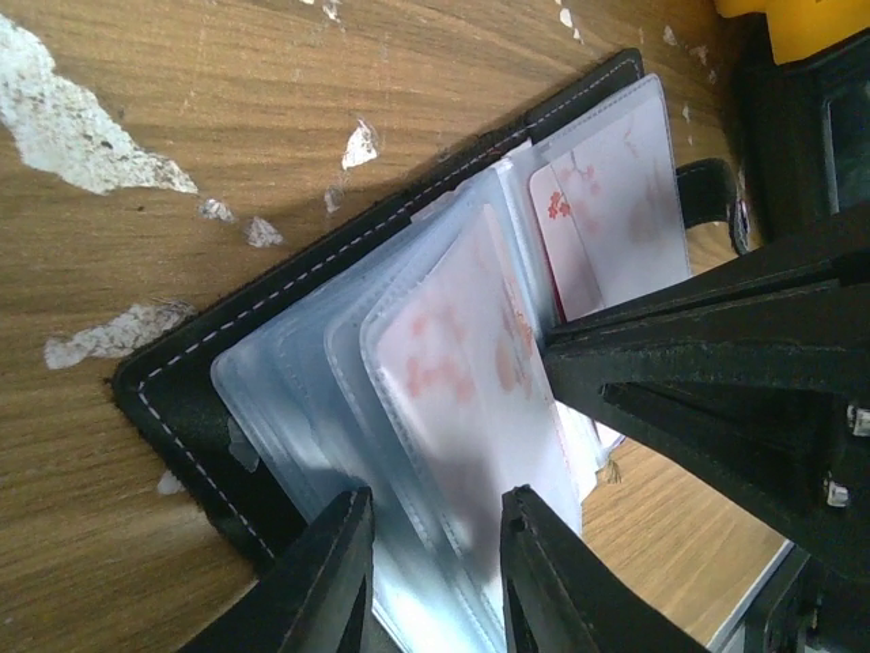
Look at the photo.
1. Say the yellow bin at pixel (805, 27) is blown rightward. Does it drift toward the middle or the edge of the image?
the edge
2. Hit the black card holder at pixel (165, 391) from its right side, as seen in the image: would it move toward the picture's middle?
no
